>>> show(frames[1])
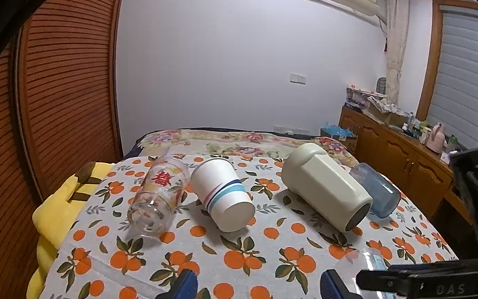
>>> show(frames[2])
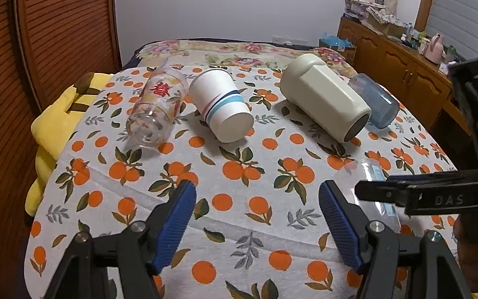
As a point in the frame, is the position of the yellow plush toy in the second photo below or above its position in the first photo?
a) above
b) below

a)

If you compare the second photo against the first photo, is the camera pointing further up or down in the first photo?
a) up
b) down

a)

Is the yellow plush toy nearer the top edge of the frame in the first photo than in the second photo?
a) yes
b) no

b)

